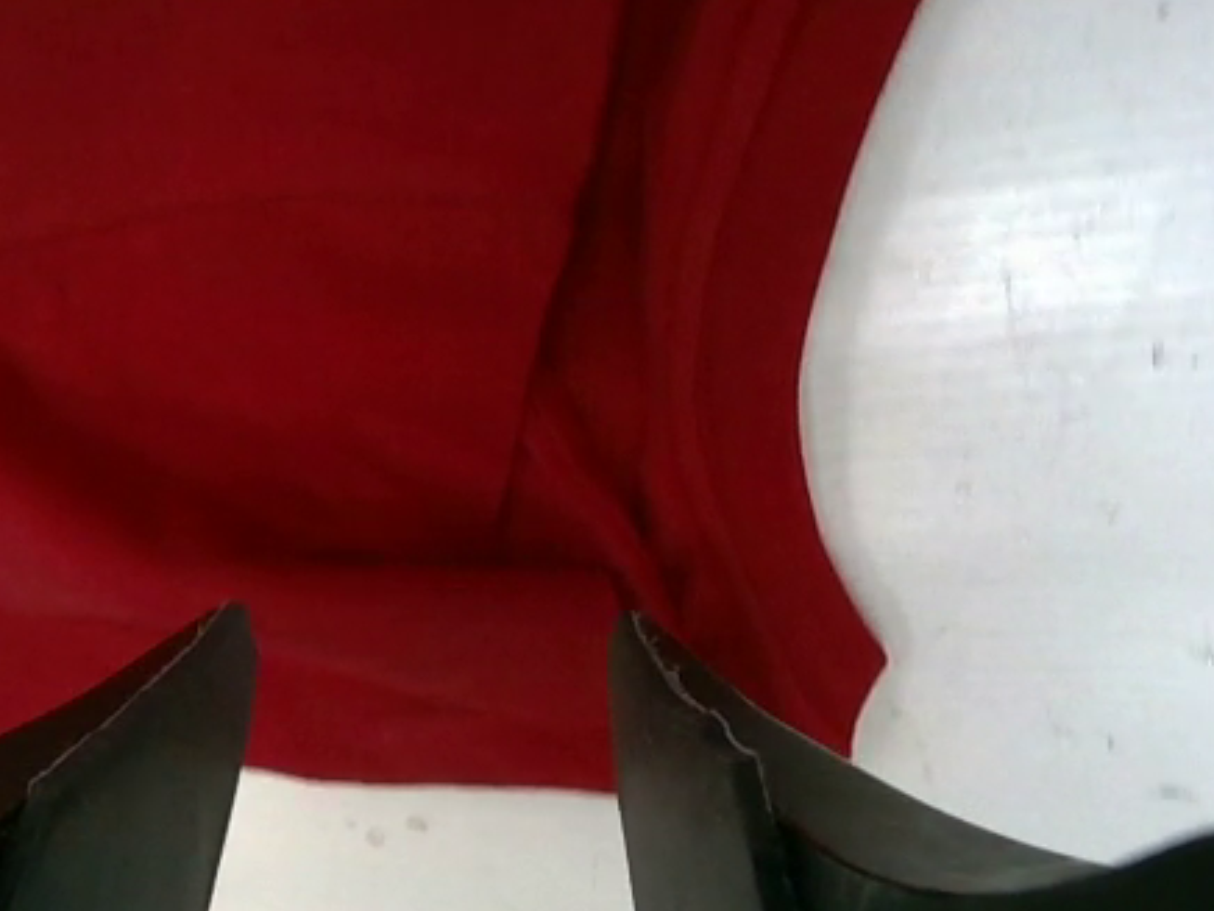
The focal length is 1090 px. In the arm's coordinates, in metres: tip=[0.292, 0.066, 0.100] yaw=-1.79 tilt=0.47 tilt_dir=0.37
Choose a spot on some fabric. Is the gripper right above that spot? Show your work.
Fabric: at (118, 232)
Where the gripper would land: (557, 407)
Gap right in the picture ≈ -0.090 m
Gap up in the picture ≈ 0.031 m
Picture right, in the arm's axes = (cos(yaw), sin(yaw)) = (cos(-1.79), sin(-1.79)) = (-0.217, -0.976)
Picture up, in the arm's axes = (-sin(yaw), cos(yaw)) = (0.976, -0.217)
Move = gap right * picture right + gap up * picture up = -0.090 * (-0.217, -0.976) + 0.031 * (0.976, -0.217) = (0.050, 0.081) m
Target = tip + move = (0.292, 0.066) + (0.050, 0.081) = (0.342, 0.147) m
Length of the move = sqrt(0.050^2 + 0.081^2) = 0.095 m
Lined up (within 0.02 m)? 0.095 >= 0.02, so no
